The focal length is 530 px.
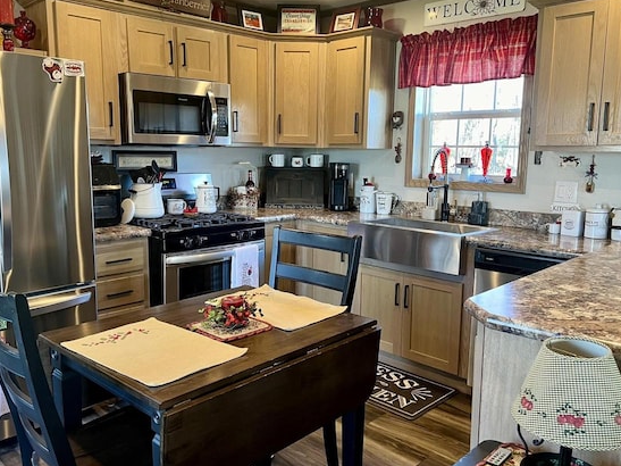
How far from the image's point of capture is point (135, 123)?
11.1ft

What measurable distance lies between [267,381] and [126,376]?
387 millimetres

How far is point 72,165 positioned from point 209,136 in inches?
48.4

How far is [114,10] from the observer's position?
3.27 metres

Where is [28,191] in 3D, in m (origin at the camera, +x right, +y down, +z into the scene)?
(-1.34, -0.20, 2.51)

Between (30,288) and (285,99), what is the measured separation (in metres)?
2.40

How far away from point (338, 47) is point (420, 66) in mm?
637

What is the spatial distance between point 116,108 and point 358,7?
82.2 inches

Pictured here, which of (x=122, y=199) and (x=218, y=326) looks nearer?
(x=218, y=326)

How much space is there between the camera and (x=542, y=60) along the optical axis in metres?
3.04

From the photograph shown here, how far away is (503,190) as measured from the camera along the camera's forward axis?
360cm

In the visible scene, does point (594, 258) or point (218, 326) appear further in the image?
point (594, 258)

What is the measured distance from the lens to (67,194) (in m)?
2.67

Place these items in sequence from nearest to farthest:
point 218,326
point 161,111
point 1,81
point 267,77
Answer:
point 218,326 < point 1,81 < point 161,111 < point 267,77

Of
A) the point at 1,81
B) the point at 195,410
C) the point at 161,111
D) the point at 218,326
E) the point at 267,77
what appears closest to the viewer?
the point at 195,410

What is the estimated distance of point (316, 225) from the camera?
13.0 feet

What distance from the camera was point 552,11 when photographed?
117 inches

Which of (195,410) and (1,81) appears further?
(1,81)

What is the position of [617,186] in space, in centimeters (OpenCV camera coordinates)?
(180, -27, 316)

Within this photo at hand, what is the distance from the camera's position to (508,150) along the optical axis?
12.1 ft

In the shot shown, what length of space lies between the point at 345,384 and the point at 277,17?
11.2ft

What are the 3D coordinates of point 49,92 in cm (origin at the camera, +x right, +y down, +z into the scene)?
(-127, -68, 256)

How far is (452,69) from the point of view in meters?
3.74
